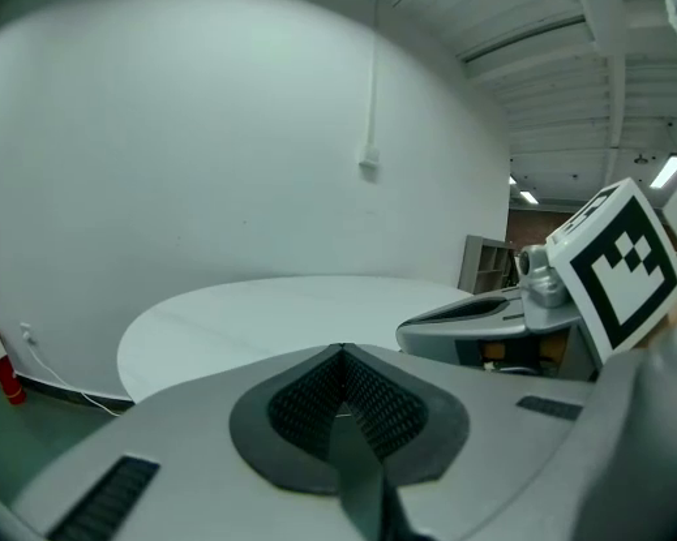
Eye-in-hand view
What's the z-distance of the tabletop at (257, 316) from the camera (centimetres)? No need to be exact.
48cm.
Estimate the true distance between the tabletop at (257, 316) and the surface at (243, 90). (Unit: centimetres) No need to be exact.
83cm.
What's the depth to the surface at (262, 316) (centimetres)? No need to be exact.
48cm.
